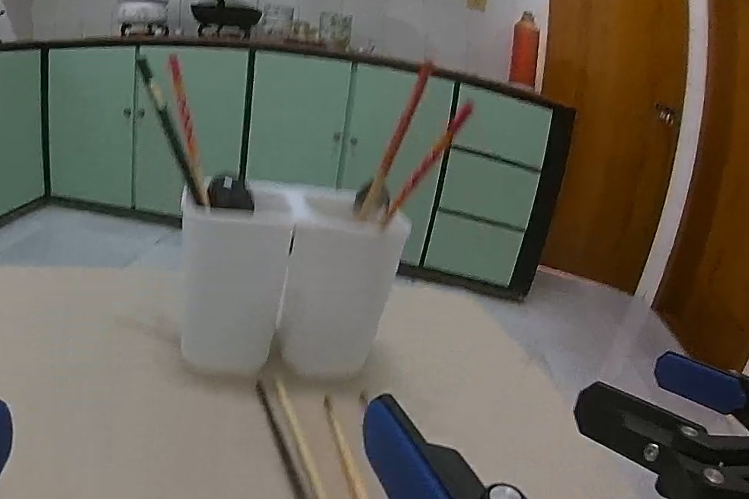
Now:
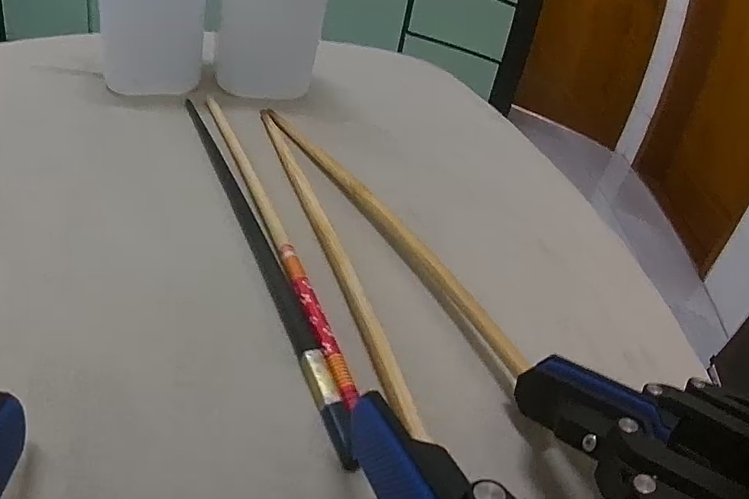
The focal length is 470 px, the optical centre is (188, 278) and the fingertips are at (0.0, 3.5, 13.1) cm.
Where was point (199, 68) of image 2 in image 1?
[269, 344]
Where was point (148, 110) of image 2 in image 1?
[224, 394]
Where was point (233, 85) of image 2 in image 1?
[298, 363]
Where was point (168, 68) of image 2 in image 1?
[242, 350]
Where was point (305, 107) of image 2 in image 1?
[362, 381]
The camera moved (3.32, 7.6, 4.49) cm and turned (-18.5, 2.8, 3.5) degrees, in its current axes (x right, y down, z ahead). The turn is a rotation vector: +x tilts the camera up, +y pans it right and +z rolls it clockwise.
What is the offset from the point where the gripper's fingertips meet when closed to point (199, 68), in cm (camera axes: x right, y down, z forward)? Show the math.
Same point in image 1: (269, 344)
Lens distortion: too large to triangulate
Estimated depth ≈ 28.5 cm
Right of the camera ≈ 0.7 cm
Down from the camera ≈ -13.8 cm
Offset = (right, down, depth) - fingertips = (0.7, -13.8, 28.5) - (0.0, 3.5, 13.1) = (0.7, -17.3, 15.4) cm
Between the fingers? no
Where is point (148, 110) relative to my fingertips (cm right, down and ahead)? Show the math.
Same point in image 1: (224, 394)
Lens distortion: too large to triangulate
Estimated depth ≈ 27.1 cm
Right of the camera ≈ -2.4 cm
Down from the camera ≈ -10.2 cm
Offset = (right, down, depth) - fingertips = (-2.4, -10.2, 27.1) - (0.0, 3.5, 13.1) = (-2.4, -13.7, 14.0) cm
Between the fingers? no
